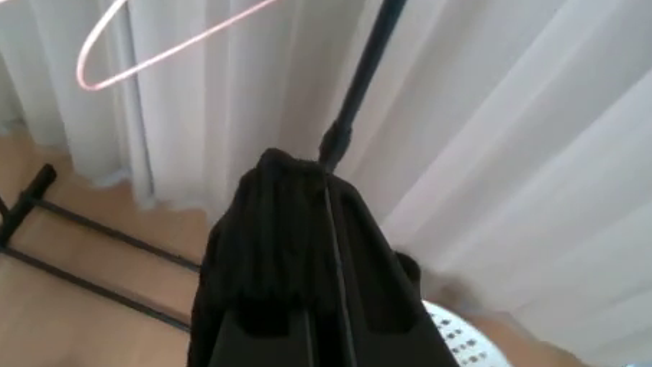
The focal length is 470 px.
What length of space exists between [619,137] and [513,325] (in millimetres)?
833

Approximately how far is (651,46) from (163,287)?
3.736 ft

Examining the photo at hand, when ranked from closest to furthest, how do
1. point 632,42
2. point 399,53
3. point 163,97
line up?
point 632,42 < point 399,53 < point 163,97

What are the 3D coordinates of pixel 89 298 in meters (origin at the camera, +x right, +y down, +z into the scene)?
(-0.629, 0.307, 1.171)

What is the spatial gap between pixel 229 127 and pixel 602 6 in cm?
66.4

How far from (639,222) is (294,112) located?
2.224 feet

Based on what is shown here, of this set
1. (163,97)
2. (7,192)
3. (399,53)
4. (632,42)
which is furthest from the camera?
(7,192)

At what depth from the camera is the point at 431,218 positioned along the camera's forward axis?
1.142m

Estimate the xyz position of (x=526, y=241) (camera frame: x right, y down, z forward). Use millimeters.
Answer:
(433, 128, 1066)

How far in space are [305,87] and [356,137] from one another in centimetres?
17.9

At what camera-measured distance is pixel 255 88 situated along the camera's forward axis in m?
0.931

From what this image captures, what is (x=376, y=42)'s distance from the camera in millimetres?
461

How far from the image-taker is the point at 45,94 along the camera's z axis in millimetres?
1134

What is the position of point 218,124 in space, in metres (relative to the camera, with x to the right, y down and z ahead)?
(-0.240, -0.130, 1.027)

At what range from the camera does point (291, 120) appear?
1.002 metres

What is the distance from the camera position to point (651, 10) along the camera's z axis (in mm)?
631

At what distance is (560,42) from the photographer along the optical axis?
2.281 ft

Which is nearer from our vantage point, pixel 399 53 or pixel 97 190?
pixel 399 53

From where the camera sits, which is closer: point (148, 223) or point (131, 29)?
point (131, 29)

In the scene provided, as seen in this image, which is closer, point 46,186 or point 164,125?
point 164,125

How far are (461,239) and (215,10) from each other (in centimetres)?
73.0

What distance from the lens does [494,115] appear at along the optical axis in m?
0.821

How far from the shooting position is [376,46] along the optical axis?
0.464m
